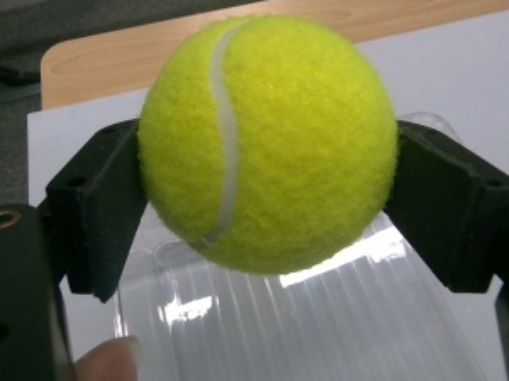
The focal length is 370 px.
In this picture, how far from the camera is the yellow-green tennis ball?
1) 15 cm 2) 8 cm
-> 2
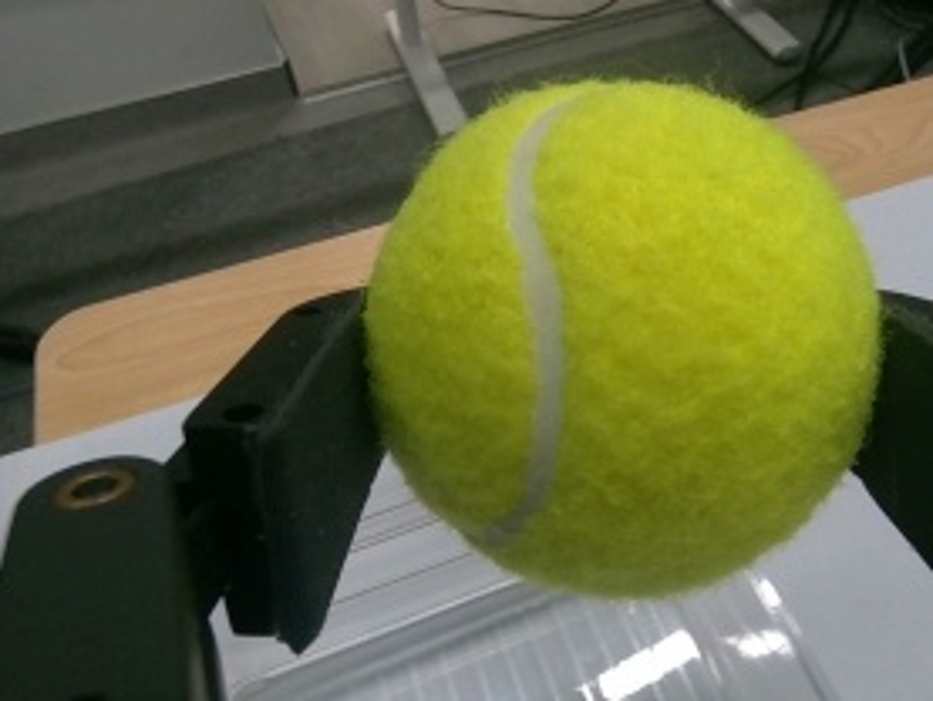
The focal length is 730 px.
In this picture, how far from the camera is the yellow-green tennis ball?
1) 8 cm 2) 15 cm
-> 1
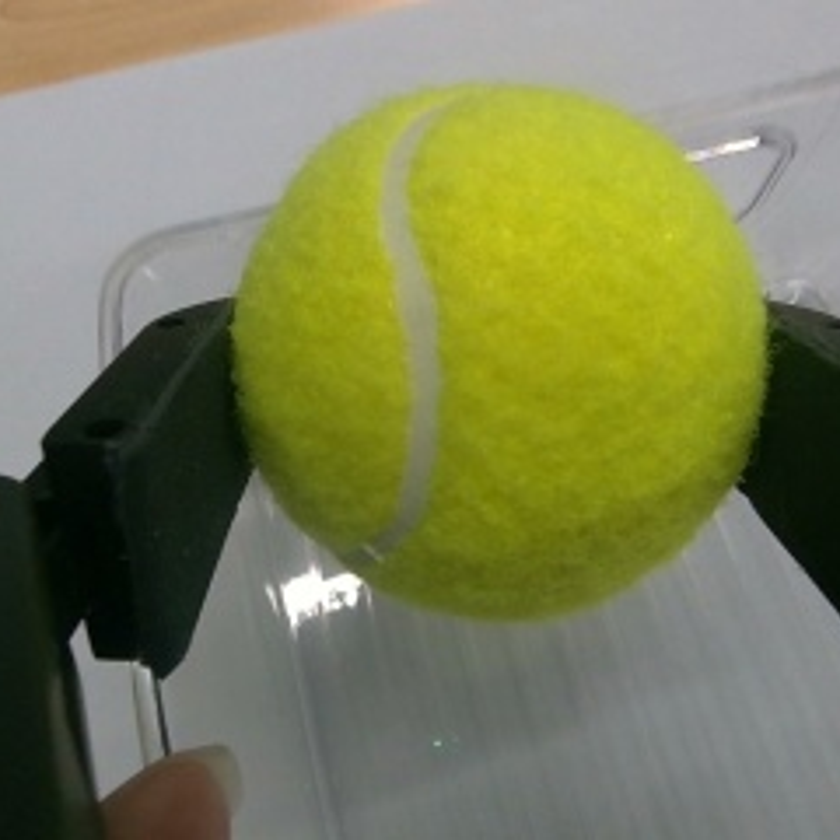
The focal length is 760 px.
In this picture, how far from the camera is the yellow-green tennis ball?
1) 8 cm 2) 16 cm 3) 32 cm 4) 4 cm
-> 1
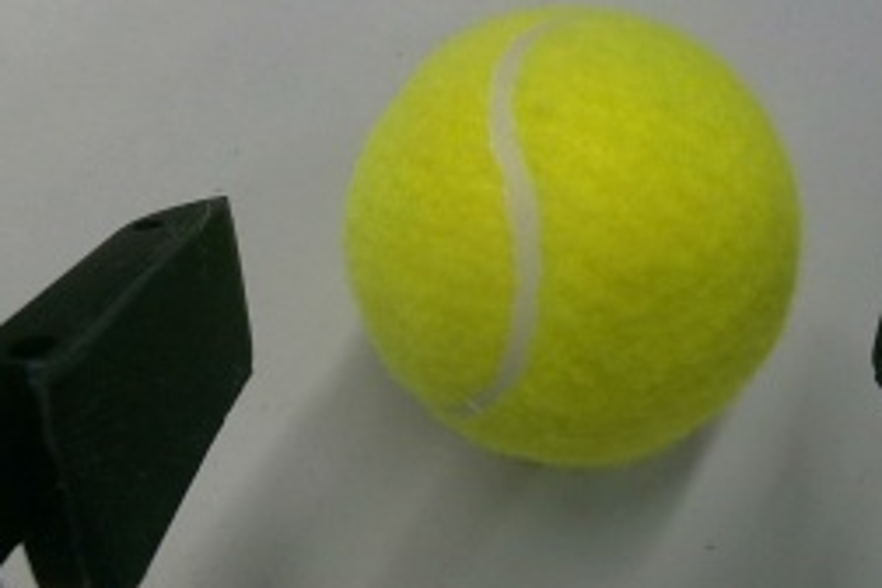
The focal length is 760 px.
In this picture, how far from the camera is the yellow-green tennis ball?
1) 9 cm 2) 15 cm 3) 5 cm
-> 1
